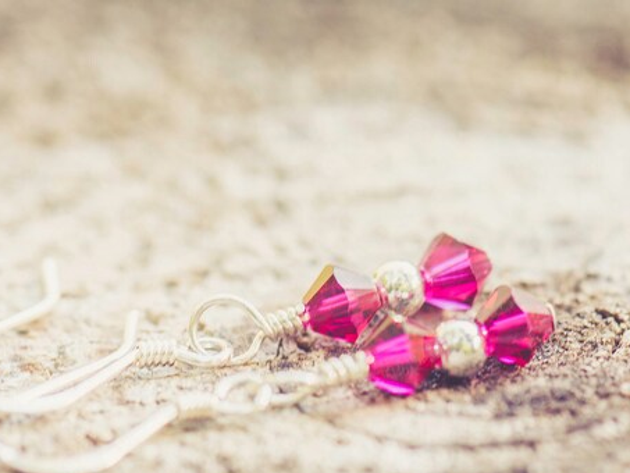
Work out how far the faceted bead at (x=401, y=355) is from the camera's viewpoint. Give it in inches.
3
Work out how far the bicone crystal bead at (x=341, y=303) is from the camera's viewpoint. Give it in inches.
3
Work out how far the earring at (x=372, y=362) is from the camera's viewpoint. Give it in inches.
3
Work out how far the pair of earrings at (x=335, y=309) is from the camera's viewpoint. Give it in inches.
3
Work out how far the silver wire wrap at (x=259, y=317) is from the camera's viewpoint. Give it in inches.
3
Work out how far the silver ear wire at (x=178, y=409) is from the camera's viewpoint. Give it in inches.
3
